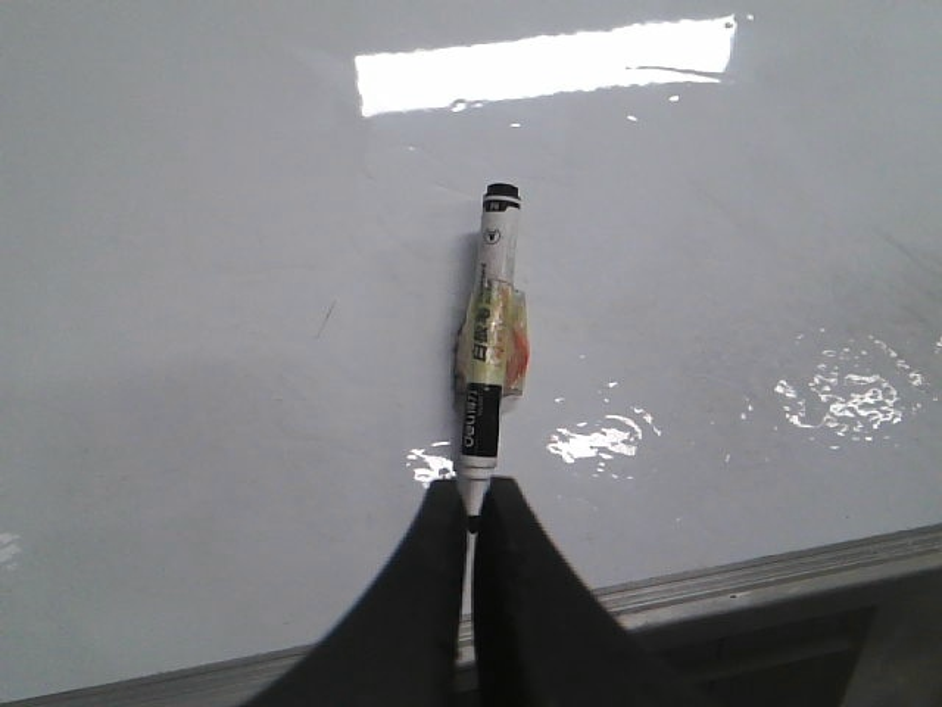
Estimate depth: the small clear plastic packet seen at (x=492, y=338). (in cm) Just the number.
28.3
